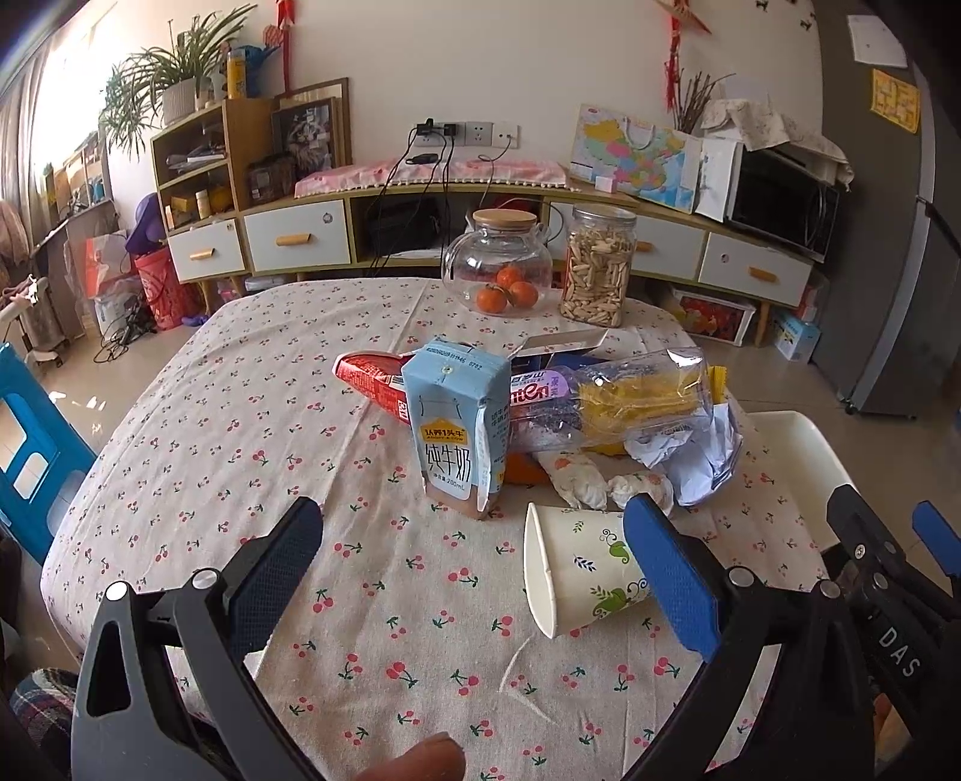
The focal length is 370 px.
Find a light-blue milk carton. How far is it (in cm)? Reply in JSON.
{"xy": [458, 386], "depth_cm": 18.0}
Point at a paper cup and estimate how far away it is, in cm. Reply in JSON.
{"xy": [582, 573], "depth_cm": 14.8}
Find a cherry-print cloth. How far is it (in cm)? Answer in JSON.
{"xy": [405, 635], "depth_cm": 18.2}
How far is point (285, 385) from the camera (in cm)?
36.1
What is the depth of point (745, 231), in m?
0.83
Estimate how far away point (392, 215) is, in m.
0.95
